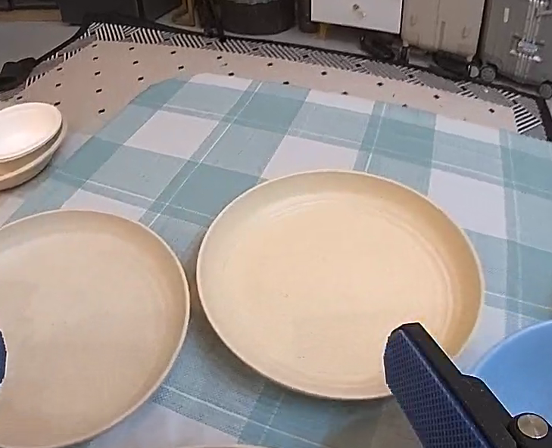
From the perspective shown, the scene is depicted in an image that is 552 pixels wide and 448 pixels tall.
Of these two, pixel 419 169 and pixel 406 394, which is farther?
pixel 419 169

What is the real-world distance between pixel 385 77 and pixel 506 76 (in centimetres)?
57.3

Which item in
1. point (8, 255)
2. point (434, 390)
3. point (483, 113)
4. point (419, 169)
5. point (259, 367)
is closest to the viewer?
point (434, 390)

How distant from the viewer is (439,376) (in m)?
0.089

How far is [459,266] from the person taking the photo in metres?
0.360

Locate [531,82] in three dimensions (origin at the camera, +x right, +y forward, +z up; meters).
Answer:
(1.124, 1.717, 0.573)

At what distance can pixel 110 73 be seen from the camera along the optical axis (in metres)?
1.770

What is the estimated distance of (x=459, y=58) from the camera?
1802 mm

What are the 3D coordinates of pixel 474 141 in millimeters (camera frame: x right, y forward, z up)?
(246, 527, 96)

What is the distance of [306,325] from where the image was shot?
337 mm

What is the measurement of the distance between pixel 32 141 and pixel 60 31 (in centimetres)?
204.0

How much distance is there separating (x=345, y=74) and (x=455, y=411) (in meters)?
1.802

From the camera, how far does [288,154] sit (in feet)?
1.627

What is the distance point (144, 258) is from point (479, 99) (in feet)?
5.437

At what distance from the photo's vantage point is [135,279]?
1.164 ft

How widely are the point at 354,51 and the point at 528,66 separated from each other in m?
0.776

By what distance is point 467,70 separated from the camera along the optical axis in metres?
1.768

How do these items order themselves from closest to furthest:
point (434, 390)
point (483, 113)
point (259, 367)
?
point (434, 390), point (259, 367), point (483, 113)

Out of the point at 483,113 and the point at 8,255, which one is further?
the point at 483,113

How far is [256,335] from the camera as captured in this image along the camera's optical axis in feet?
1.077

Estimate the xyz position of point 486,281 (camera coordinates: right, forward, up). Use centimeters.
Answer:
(18.7, 37.9, -5.1)

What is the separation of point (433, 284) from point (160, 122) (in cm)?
36.4

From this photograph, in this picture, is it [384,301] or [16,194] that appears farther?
[16,194]
